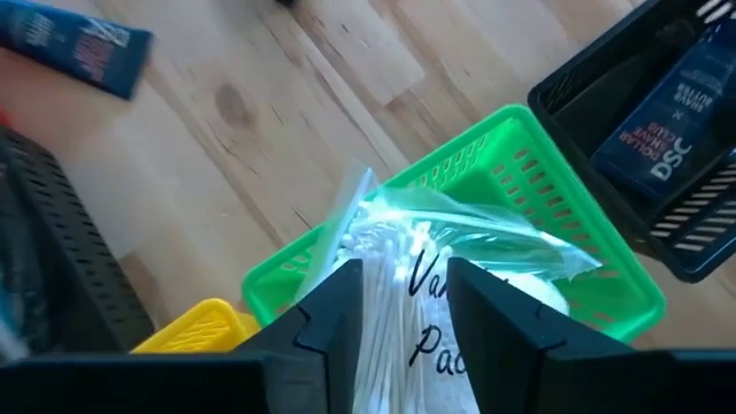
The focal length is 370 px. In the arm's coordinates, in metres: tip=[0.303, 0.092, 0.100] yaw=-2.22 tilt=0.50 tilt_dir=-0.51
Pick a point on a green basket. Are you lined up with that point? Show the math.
Green basket: pixel (529, 151)
Going straight down, the gripper lands at: (407, 262)
Error right in the image ≈ 0.058 m
Error up in the image ≈ 0.053 m
Image right, in the arm's axes = (cos(yaw), sin(yaw)) = (cos(-2.22), sin(-2.22)) = (-0.605, -0.797)
Image up, in the arm's axes = (-sin(yaw), cos(yaw)) = (0.797, -0.605)
Move = error right × image right + error up × image up = 0.058 × (-0.605, -0.797) + 0.053 × (0.797, -0.605) = (0.007, -0.078) m
Target = tip + move = (0.303, 0.092) + (0.007, -0.078) = (0.310, 0.014) m
Distance to move = √(0.007² + (-0.078)²) = 0.078 m
Lined up (within 0.02 m)? 0.078 ≥ 0.02, so no
